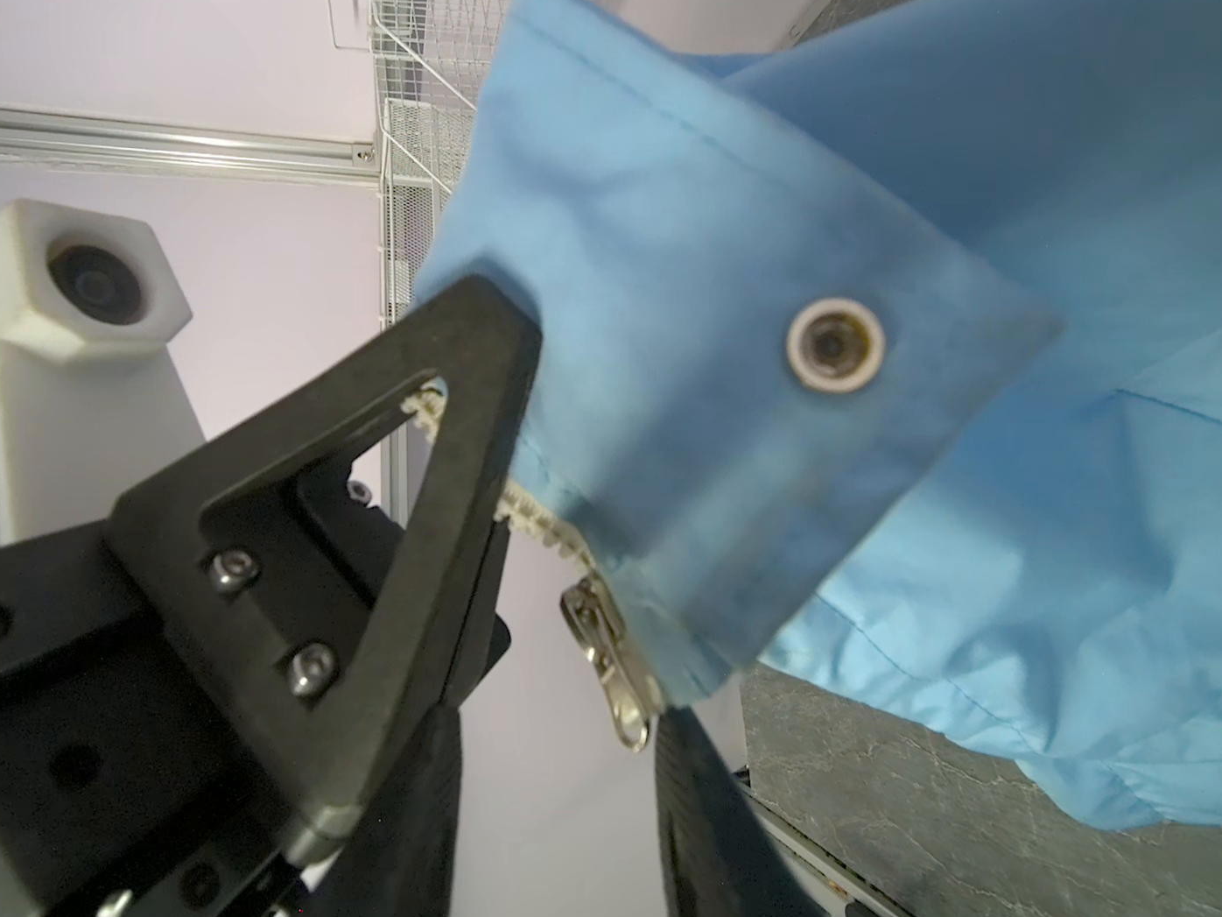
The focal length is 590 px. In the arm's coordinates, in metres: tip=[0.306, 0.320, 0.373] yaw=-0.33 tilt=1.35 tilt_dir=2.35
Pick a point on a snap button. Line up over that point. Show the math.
Snap button: pixel (837, 341)
Spot straight below the gripper: (552, 734)
Gap right in the picture: about 0.026 m
Gap up in the picture: about 0.057 m
Picture right, in the arm's axes = (cos(yaw), sin(yaw)) = (cos(-0.33), sin(-0.33)) = (0.946, -0.324)
Picture up, in the arm's axes = (-sin(yaw), cos(yaw)) = (0.324, 0.946)
Move = gap right * picture right + gap up * picture up = 0.026 * (0.946, -0.324) + 0.057 * (0.324, 0.946) = (0.043, 0.045) m
New position = tip + move = (0.306, 0.320) + (0.043, 0.045) = (0.349, 0.365) m
Distance to move = sqrt(0.043^2 + 0.045^2) = 0.062 m
Lined up to begin with (within 0.02 m)? 0.062 >= 0.02, so no
